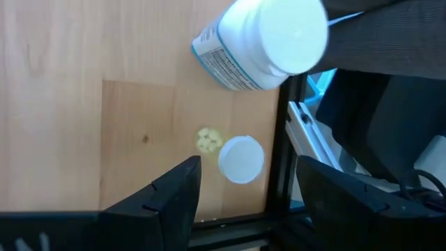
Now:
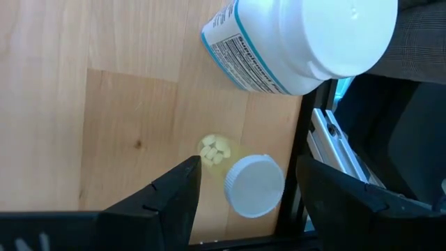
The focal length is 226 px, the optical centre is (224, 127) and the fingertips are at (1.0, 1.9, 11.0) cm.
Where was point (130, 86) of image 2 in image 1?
[137, 92]
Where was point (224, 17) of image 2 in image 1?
[209, 34]
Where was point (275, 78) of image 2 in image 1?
[250, 78]
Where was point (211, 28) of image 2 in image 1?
[199, 42]
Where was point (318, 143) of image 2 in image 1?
[295, 130]
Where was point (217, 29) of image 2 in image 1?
[204, 43]
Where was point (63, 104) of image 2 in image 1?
[85, 110]
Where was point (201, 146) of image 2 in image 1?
[197, 138]
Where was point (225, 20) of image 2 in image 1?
[209, 37]
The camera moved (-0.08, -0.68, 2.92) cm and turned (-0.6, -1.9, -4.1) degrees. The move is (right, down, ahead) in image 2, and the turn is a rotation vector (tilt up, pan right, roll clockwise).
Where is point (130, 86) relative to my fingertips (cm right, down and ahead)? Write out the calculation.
In image 1: (137, 92)
Lens distortion: small
Without the rotation = (137, 92) rotated by (0.6, 1.9, 4.1) degrees = (148, 84)
Parallax in x = 148 − 130 = 18 px
Pixels from centre = 148 − 224 = -76 px
Depth = (focal length × move right − pixels from centre × move ahead) / parallax = (226 × (-0.08) − (-76) × 2.92) / 18 = (-18.08 − (-221.92)) / 18 = 203.84 / 18 = 11.3 cm
Right of the camera = (x − centre x) × depth / focal length = (130 − 224) × 11.3 / 226 = -4.7 cm
Down from the camera = (y − centre y) × depth / focal length = (86 − 127) × 11.3 / 226 = -2.1 cm
From the fingertips = (right, down, depth) − fingertips = (-4.7, -2.1, 11.3) − (1.0, 1.9, 11.0) = (-5.7, -4.0, 0.3) cm
Would the fingertips close on that exact spot? no
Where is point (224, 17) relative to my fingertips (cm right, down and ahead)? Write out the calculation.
In image 1: (209, 34)
Lens distortion: small
Without the rotation = (209, 34) rotated by (0.6, 1.9, 4.1) degrees = (223, 31)
Parallax in y = 31 − 17 = 14 px
Pixels from centre = 31 − 127 = -96 px
Depth = (focal length × move down − pixels from centre × move ahead) / parallax = (226 × (-0.68) − (-96) × 2.92) / 14 = (-153.68 − (-280.32)) / 14 = 126.64 / 14 = 9.0 cm
Right of the camera = (x − centre x) × depth / focal length = (224 − 224) × 9.0 / 226 = 0.0 cm
Down from the camera = (y − centre y) × depth / focal length = (17 − 127) × 9.0 / 226 = -4.4 cm
From the fingertips = (right, down, depth) − fingertips = (0.0, -4.4, 9.0) − (1.0, 1.9, 11.0) = (-1.0, -6.3, -2.0) cm
Would the fingertips close on that exact spot? no
